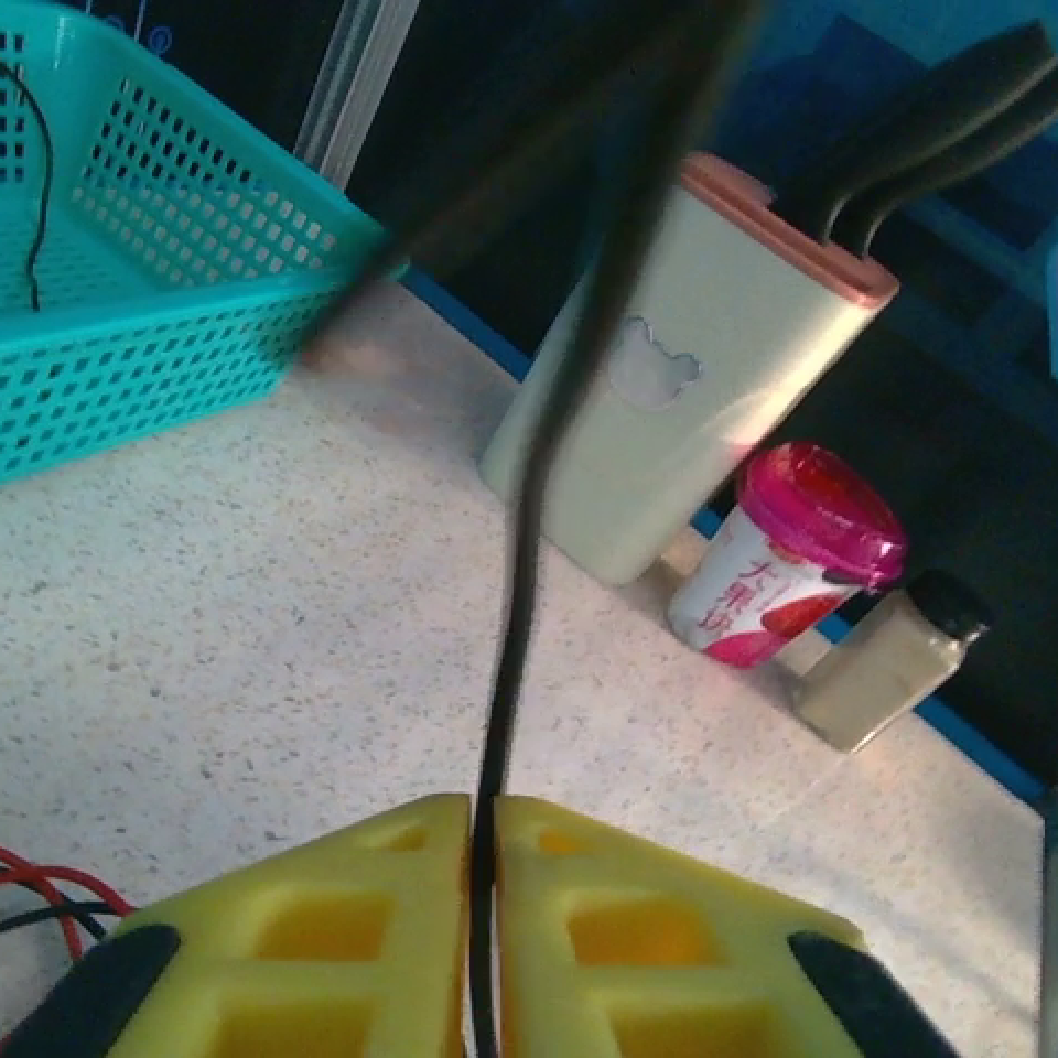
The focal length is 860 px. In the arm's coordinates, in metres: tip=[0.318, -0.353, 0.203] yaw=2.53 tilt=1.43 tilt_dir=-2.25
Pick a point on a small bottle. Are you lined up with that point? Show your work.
Small bottle: pixel (913, 640)
Spot straight below the gripper: below the image
Error right in the image ≈ 0.295 m
Error up in the image ≈ 0.269 m
Image right, in the arm's axes = (cos(yaw), sin(yaw)) = (cos(2.53), sin(2.53)) = (-0.819, 0.574)
Image up, in the arm's axes = (-sin(yaw), cos(yaw)) = (-0.574, -0.819)
Move = error right × image right + error up × image up = 0.295 × (-0.819, 0.574) + 0.269 × (-0.574, -0.819) = (-0.396, -0.051) m
New position = tip + move = (0.318, -0.353) + (-0.396, -0.051) = (-0.078, -0.404) m
Length of the move = √((-0.396)² + (-0.051)²) = 0.399 m
Lined up (within 0.02 m)? 0.399 ≥ 0.02, so no
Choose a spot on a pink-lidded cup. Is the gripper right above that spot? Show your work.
Pink-lidded cup: pixel (810, 538)
Spot straight below the gripper: below the image
Error right in the image ≈ 0.218 m
Error up in the image ≈ 0.286 m
Image right, in the arm's axes = (cos(yaw), sin(yaw)) = (cos(2.53), sin(2.53)) = (-0.819, 0.574)
Image up, in the arm's axes = (-sin(yaw), cos(yaw)) = (-0.574, -0.819)
Move = error right × image right + error up × image up = 0.218 × (-0.819, 0.574) + 0.286 × (-0.574, -0.819) = (-0.343, -0.109) m
New position = tip + move = (0.318, -0.353) + (-0.343, -0.109) = (-0.025, -0.462) m
Length of the move = √((-0.343)² + (-0.109)²) = 0.360 m
Lined up (within 0.02 m)? 0.360 ≥ 0.02, so no
